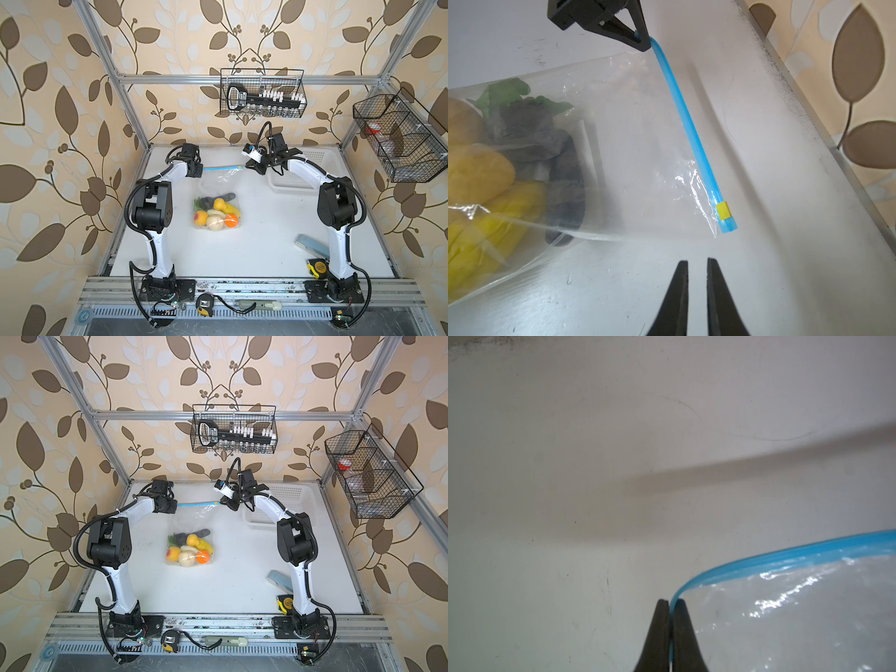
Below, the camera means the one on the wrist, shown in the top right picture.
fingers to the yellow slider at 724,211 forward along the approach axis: 8.2 cm
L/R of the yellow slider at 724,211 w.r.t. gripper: Right
